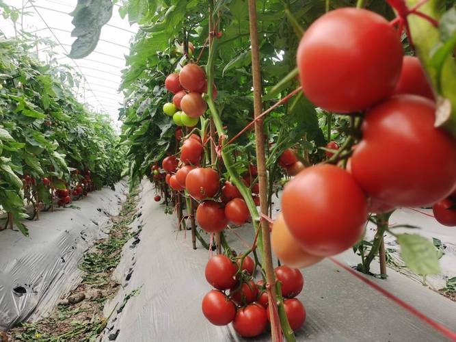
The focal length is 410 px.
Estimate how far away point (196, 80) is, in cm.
86.1
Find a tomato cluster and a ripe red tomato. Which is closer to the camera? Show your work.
Tomato cluster: pixel (248, 295), depth ≈ 85.0 cm
Ripe red tomato: pixel (349, 59), depth ≈ 30.3 cm
Comparison: 30.3 < 85.0
Closer to the camera: ripe red tomato
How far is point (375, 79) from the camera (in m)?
0.301
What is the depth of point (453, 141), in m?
0.299
